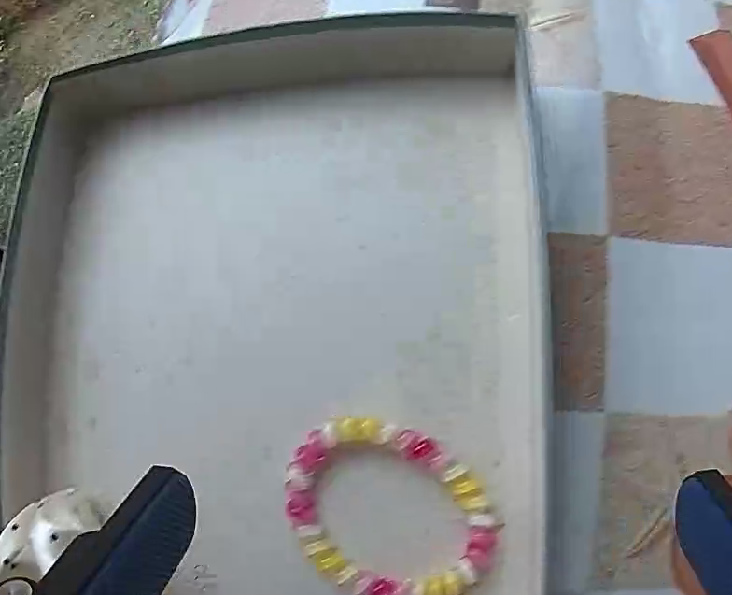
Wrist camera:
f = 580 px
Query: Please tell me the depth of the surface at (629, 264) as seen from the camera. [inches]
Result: 8 in
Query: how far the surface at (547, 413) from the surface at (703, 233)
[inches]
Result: 4 in
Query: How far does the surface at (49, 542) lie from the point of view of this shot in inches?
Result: 6 in
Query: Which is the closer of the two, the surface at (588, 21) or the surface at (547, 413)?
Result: the surface at (547, 413)
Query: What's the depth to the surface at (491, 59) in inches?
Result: 9 in
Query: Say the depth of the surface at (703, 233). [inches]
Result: 8 in
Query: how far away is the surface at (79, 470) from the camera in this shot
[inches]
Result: 9 in
